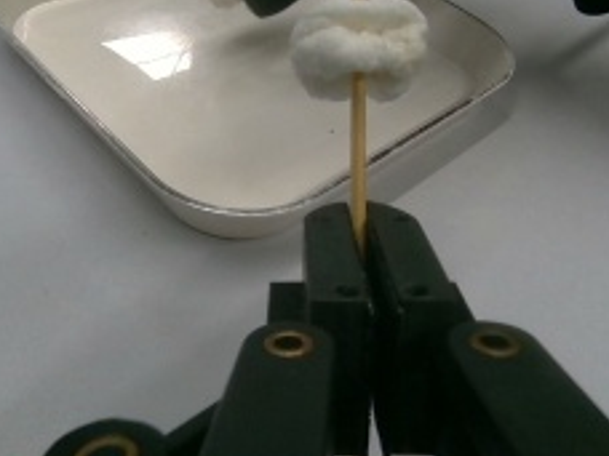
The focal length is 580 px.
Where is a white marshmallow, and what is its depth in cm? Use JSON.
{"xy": [361, 36], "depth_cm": 8.4}
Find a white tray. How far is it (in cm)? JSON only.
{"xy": [166, 65], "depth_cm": 20.5}
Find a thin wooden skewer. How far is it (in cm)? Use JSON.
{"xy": [359, 84], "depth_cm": 8.8}
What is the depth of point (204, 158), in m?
0.178
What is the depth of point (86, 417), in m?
0.123
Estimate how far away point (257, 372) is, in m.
0.063
